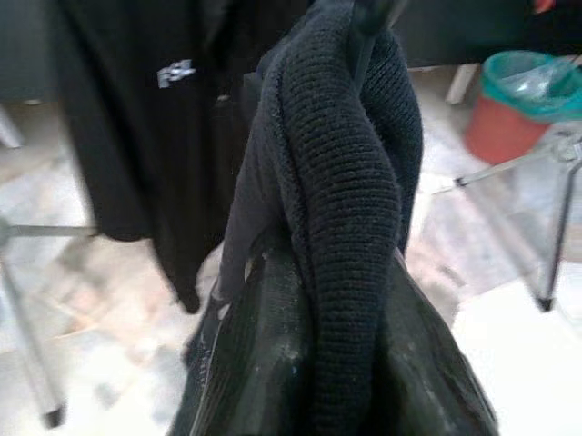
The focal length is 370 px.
Is the camera more than 4 centimetres away from the black knitted garment at pixel (341, 182)? (Y/N)
Y

Now determine: point (49, 256) or point (306, 257), which is farther from the camera?
point (49, 256)

What's the as-the-crow-flies distance from the black knitted garment at pixel (341, 182) to point (127, 377) (centimeters)? No need to be exact. Leave out the unit.
81

Tell me the distance from the camera to point (532, 324). (Unit: centimeters) No need to be exact. Leave out the unit.
83

What is the direct line distance between point (49, 256) and point (306, 257) (centimeters)? No need to be exact. Leave out the unit.
102

Which has the lower depth value, point (127, 377) or point (299, 247)?
point (299, 247)

